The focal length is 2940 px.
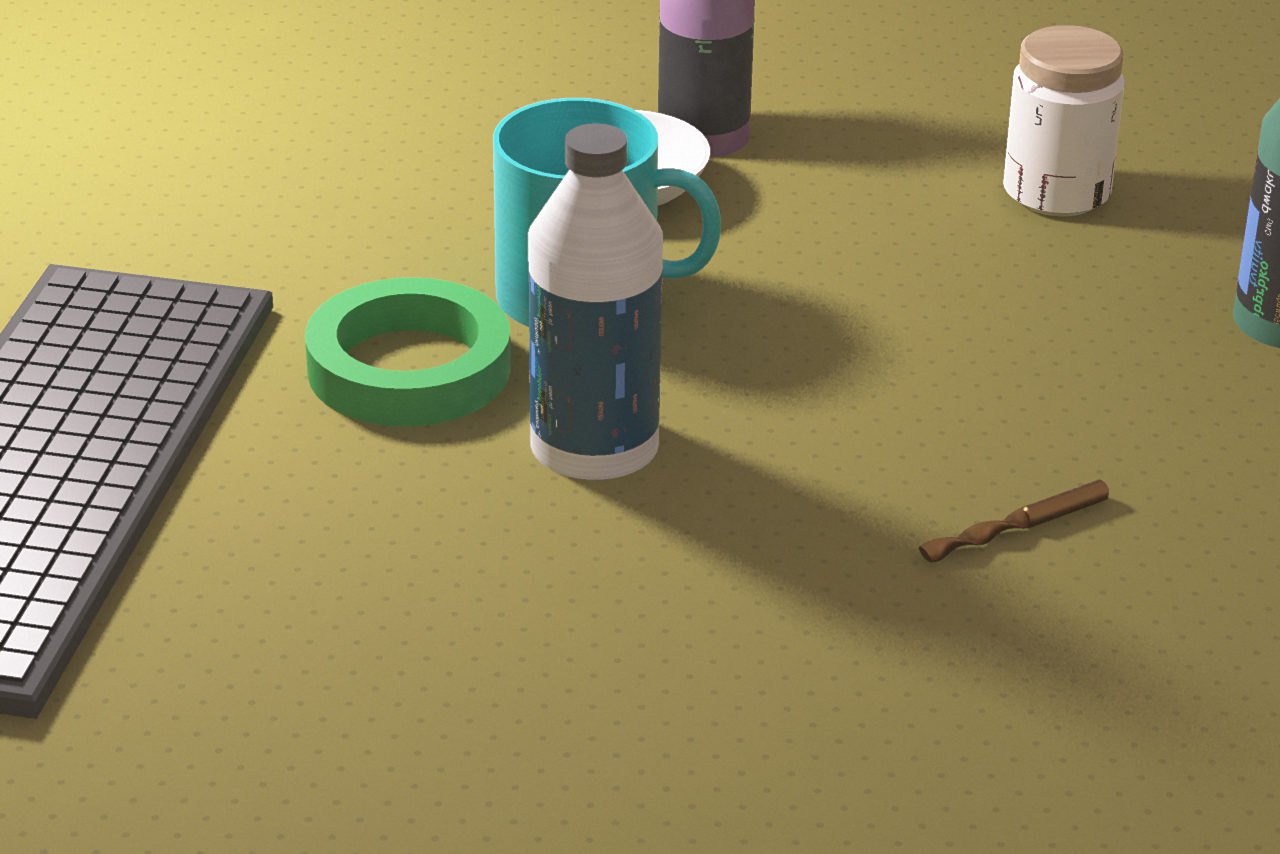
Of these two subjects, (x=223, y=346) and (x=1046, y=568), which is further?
(x=223, y=346)

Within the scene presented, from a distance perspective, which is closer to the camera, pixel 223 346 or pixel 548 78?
pixel 223 346

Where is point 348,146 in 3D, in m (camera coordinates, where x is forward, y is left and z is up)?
(1.783, 0.177, 0.170)

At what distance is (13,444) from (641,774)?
1.285 feet

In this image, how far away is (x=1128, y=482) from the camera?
1.507 meters

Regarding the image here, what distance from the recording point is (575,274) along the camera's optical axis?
4.707 ft

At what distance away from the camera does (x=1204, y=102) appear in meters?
1.843

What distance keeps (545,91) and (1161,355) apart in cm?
45.2

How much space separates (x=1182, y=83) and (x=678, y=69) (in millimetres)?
340

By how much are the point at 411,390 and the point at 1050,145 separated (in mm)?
418

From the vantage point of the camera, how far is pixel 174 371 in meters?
1.549

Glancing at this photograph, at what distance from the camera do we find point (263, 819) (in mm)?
1291

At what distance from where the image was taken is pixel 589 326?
145.0cm

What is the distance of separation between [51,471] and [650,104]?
0.518 metres

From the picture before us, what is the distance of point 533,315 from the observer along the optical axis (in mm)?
1471

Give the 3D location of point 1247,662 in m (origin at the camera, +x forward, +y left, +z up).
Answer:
(1.389, -0.287, -0.111)

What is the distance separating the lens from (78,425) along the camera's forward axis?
1.507m

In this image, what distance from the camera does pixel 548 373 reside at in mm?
1477

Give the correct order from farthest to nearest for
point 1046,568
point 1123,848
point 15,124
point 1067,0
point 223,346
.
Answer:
point 1067,0 > point 15,124 > point 223,346 > point 1046,568 > point 1123,848

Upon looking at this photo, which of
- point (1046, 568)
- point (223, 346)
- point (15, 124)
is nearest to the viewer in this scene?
point (1046, 568)

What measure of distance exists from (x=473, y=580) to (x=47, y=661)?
0.209 metres

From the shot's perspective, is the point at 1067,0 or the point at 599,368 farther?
the point at 1067,0

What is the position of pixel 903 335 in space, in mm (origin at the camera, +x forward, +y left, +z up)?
(1618, -145, 50)
